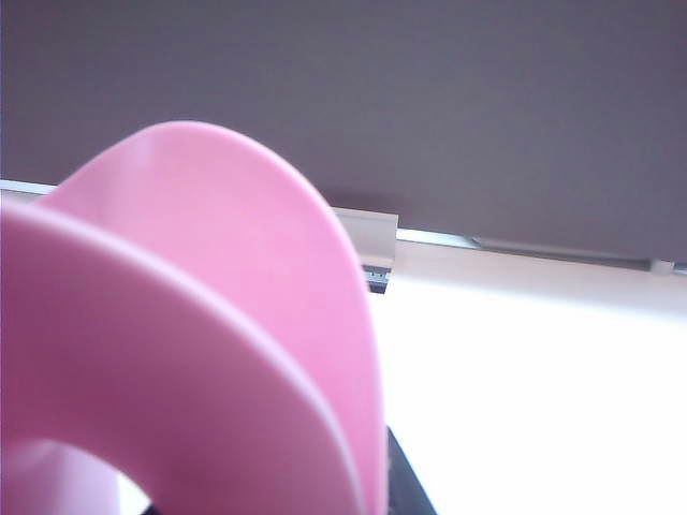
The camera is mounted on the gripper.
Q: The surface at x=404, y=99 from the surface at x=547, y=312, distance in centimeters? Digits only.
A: 29.2
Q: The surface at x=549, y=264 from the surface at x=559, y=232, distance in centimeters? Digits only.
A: 4.3
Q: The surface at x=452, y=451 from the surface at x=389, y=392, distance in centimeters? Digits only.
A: 7.4
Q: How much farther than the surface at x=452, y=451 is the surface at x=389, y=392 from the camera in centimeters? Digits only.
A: 5.5
